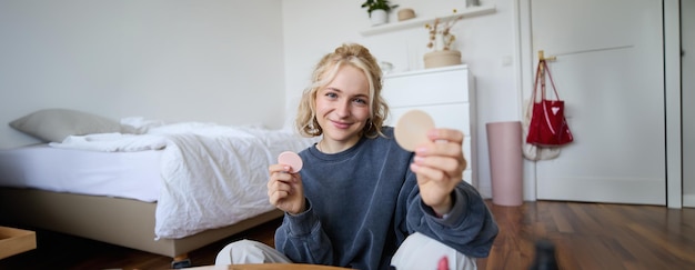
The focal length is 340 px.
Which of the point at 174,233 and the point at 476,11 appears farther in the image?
the point at 476,11

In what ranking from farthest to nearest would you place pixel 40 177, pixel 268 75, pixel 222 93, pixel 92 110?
1. pixel 268 75
2. pixel 222 93
3. pixel 92 110
4. pixel 40 177

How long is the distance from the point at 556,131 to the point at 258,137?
1.99m

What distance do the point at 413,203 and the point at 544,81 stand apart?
231cm

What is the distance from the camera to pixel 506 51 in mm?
2613

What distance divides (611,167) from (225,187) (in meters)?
2.53

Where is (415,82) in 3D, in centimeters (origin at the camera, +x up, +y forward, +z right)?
(38, 249, 49)

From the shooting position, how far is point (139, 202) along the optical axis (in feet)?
4.29

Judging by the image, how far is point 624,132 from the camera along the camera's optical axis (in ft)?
7.70

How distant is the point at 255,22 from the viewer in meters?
3.36

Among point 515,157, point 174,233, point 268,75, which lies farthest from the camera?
point 268,75

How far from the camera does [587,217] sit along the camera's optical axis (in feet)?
6.69

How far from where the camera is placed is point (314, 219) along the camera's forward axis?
69 centimetres

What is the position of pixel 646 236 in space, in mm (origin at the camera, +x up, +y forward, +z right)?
(-478, 1628, 1417)

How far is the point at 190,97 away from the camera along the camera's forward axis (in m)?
2.67

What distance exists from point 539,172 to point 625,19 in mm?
1170

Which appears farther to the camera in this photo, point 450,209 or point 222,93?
point 222,93

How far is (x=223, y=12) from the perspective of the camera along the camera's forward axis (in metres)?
3.01

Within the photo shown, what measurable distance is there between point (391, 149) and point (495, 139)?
73.9 inches

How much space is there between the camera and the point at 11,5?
1734mm

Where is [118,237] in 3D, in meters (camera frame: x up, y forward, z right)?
(-0.41, 1.39, -0.93)

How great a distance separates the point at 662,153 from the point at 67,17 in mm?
3747

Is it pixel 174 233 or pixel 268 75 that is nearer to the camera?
pixel 174 233
